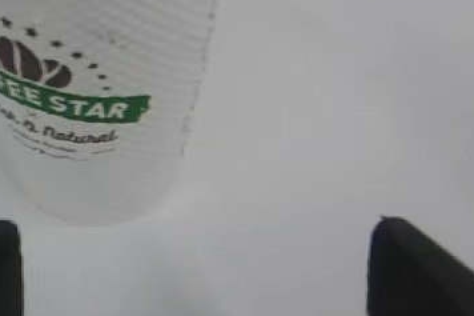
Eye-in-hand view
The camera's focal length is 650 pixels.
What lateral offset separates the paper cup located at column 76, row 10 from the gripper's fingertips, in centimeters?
2.5 centimeters left
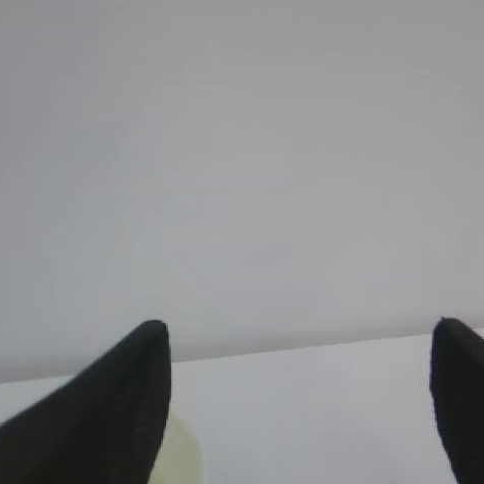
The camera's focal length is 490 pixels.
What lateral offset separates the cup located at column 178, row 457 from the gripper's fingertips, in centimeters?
5.4 centimeters left
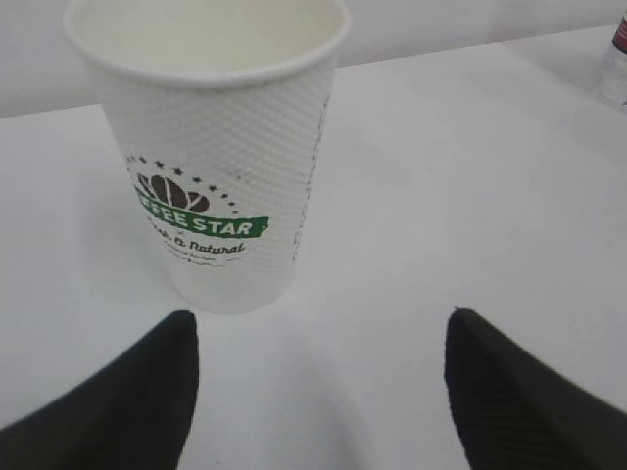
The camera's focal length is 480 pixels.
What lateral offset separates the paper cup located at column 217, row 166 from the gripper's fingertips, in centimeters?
3.1 centimeters left
